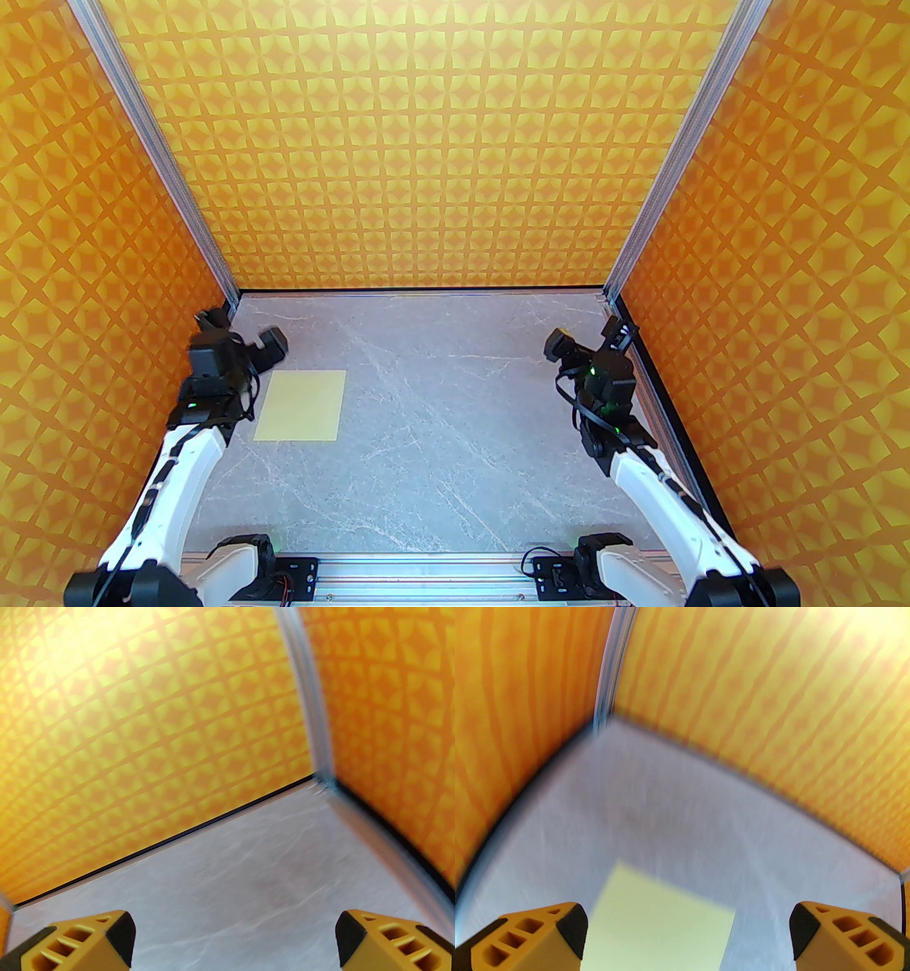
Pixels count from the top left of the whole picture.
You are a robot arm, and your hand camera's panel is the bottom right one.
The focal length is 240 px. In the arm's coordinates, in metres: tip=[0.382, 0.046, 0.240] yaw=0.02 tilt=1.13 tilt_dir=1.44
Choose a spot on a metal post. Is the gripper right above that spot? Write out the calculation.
Metal post: pixel (611, 660)
Going straight down, the gripper lands at: (616, 933)
Gap right in the picture ≈ -0.094 m
Gap up in the picture ≈ 0.427 m
Picture right, in the arm's axes = (cos(yaw), sin(yaw)) = (cos(0.02), sin(0.02)) = (1.000, 0.020)
Picture up, in the arm's axes = (-sin(yaw), cos(yaw)) = (-0.020, 1.000)
Move = gap right * picture right + gap up * picture up = -0.094 * (1.000, 0.020) + 0.427 * (-0.020, 1.000) = (-0.103, 0.425) m
New position = tip + move = (0.382, 0.046) + (-0.103, 0.425) = (0.279, 0.471) m
Distance to move = sqrt((-0.103)^2 + 0.425^2) = 0.437 m
Lined up (within 0.02 m)? 0.437 >= 0.02, so no
